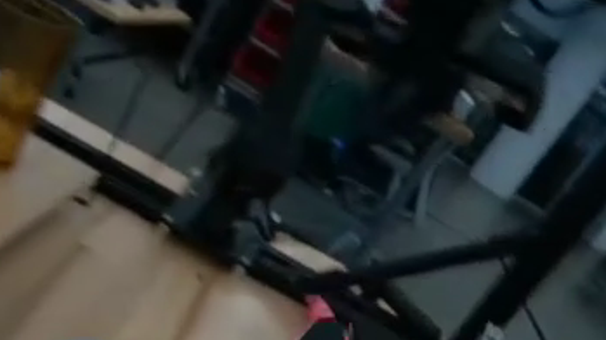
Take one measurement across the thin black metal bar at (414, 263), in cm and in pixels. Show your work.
Actual size ~ 29.1 cm
Edge pixels: (302, 286), (535, 240)
Size in the image = sqrt((535 - 302)**2 + (286 - 240)**2) = 237 px
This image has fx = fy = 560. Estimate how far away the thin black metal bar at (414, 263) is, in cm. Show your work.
Distance from the camera = focal length * actual size / size in the image = 560 * 29.1 / 237 = 68.8 cm
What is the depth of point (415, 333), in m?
0.775
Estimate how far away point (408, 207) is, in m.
2.723
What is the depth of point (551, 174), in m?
4.888
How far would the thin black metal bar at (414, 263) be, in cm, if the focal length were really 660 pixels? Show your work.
Distance from the camera = focal length * actual size / size in the image = 660 * 29.1 / 237 = 81.0 cm
